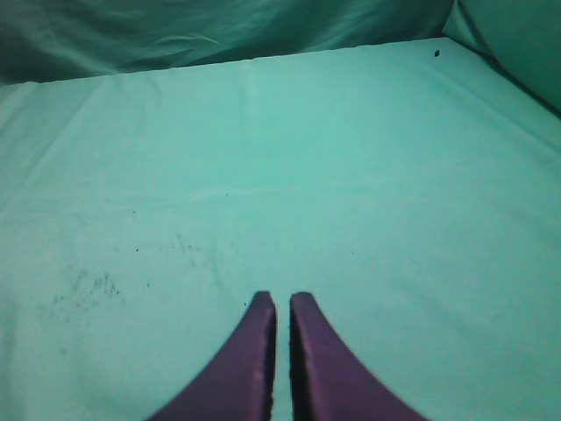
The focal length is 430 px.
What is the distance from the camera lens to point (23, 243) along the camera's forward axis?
1.243 feet

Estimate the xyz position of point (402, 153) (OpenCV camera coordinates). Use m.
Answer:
(0.119, -0.041, 0.427)

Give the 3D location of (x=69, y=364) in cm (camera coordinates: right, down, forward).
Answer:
(-13.4, 10.7, 27.4)

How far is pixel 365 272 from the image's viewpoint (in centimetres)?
31.0

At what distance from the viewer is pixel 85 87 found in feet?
2.212

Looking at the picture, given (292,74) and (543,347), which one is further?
(292,74)

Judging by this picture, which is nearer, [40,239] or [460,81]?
[40,239]

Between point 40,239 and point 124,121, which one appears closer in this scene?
point 40,239

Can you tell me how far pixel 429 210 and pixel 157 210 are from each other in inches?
9.41

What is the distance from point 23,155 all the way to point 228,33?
360mm

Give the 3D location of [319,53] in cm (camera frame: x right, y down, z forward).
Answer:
(5.8, -22.2, 67.8)

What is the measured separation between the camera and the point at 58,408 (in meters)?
0.251

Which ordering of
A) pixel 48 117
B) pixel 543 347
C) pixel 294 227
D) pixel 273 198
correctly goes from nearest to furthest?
pixel 543 347 < pixel 294 227 < pixel 273 198 < pixel 48 117

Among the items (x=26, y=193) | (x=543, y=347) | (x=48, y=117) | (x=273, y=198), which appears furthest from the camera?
(x=48, y=117)

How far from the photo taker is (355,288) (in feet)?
0.978

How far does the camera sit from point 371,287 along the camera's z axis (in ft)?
0.978

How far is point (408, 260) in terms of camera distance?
0.314 meters

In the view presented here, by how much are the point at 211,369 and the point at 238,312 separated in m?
0.220

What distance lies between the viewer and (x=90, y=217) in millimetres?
399

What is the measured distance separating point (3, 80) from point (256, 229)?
0.637 m

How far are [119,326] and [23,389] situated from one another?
63 millimetres

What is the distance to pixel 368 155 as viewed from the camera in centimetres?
43.1

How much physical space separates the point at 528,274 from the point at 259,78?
1.463 feet
